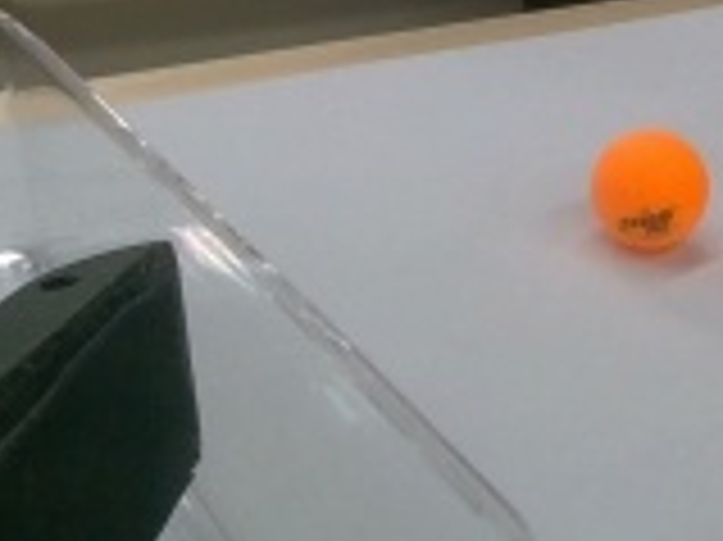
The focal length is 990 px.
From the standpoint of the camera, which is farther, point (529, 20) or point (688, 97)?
point (529, 20)

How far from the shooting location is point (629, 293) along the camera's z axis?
30.6 cm

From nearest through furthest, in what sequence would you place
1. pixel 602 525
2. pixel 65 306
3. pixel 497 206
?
pixel 65 306 → pixel 602 525 → pixel 497 206

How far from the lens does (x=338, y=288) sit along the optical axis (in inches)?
12.37

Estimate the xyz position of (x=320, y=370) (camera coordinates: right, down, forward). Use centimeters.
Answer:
(-0.5, 1.4, 14.8)

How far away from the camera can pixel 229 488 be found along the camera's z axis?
208 millimetres

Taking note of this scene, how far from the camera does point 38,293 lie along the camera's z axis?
8.4 centimetres

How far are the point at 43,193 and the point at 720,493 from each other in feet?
0.66

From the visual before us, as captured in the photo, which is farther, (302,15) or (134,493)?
(302,15)

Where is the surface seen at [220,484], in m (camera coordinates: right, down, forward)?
(-0.027, 0.043, 0.211)

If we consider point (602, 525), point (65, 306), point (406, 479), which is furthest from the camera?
point (602, 525)

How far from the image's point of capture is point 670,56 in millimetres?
516

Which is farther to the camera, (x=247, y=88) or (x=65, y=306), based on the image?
(x=247, y=88)

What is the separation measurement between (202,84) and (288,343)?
1.317 ft

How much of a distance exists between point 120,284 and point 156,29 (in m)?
1.59

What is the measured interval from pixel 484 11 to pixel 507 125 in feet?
5.01

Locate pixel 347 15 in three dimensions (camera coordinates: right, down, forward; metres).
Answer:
(-0.020, -0.448, 1.749)

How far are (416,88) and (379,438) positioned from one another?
1.162 feet

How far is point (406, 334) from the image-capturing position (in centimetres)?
29.1

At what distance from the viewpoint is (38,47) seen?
0.26 metres

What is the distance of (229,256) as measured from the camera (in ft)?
0.57

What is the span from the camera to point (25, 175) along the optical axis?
31.0cm

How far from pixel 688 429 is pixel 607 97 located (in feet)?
0.82
